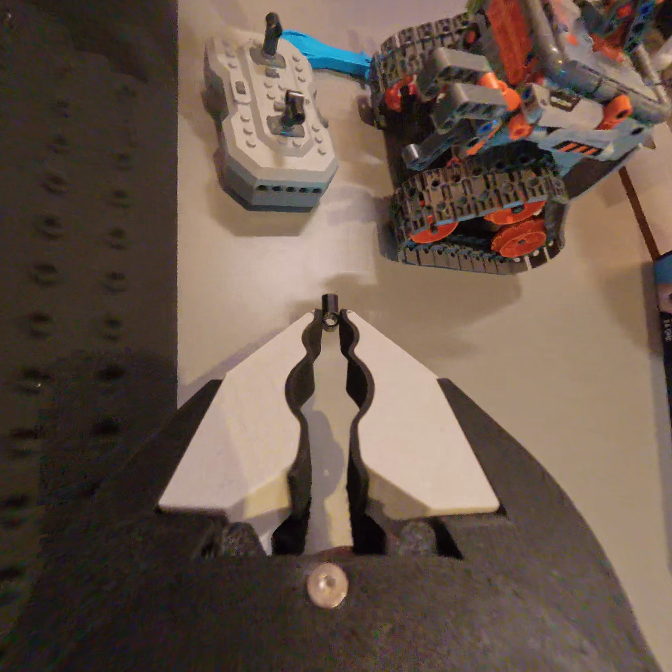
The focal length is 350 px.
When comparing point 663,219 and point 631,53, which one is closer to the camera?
point 631,53

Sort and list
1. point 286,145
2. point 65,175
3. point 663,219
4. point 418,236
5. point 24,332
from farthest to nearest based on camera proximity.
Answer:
1. point 663,219
2. point 418,236
3. point 286,145
4. point 65,175
5. point 24,332

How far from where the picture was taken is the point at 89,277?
143 mm

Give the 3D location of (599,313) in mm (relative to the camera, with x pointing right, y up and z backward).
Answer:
(231, 19, -307)

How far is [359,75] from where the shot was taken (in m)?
0.287

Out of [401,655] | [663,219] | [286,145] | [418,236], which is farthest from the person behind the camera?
[663,219]

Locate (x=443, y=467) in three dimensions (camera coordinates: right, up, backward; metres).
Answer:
(0.022, -0.027, -0.070)

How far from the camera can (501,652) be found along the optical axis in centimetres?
4.2

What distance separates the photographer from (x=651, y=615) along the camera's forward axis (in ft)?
0.731

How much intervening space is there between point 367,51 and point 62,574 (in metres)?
0.381

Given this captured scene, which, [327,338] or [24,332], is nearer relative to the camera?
[24,332]

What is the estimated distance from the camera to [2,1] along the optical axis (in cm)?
16.4

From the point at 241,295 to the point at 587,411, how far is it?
0.866 feet

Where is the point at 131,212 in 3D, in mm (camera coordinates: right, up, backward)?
(-95, 57, -161)

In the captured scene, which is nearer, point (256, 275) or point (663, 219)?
point (256, 275)

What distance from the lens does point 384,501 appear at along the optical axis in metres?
0.069

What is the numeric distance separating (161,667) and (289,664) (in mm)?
15

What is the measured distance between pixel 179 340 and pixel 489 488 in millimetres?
150

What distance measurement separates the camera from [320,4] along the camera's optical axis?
0.980 feet

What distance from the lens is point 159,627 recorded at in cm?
4.4

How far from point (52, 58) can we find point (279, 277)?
0.477ft

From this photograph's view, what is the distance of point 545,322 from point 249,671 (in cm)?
29.9

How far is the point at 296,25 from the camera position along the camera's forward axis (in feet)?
0.915
